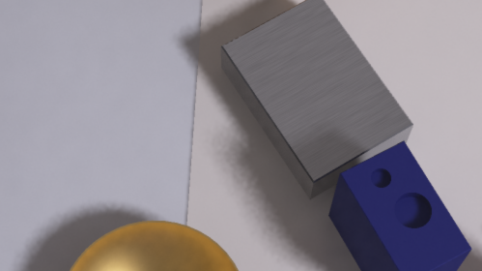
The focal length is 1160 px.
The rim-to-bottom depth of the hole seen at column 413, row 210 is 0.7 centimeters.
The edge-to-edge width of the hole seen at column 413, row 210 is 1.9 centimeters.
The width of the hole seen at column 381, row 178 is 1.0 centimeters.
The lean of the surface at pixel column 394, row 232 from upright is 90 deg.
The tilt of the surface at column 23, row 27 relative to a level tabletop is 0 deg.
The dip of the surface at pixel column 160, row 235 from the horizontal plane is 54 deg.
